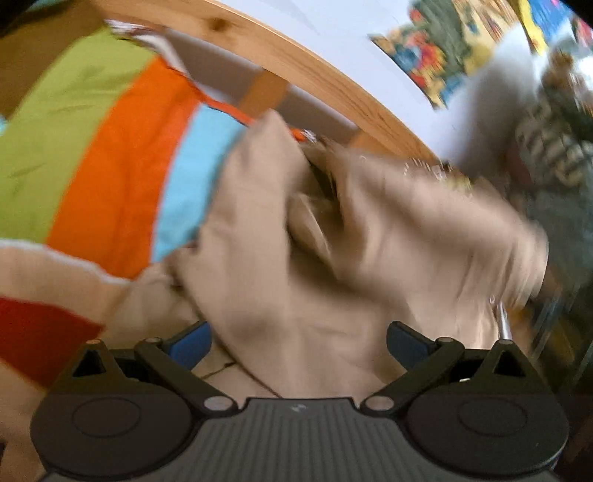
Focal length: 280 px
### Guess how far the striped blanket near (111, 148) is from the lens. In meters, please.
0.175 m

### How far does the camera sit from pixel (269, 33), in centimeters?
26.3 cm

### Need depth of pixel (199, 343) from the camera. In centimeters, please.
11.7 cm

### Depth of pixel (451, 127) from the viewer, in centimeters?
44.5 cm

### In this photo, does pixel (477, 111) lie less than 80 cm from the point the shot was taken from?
yes

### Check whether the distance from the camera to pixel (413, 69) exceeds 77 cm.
no

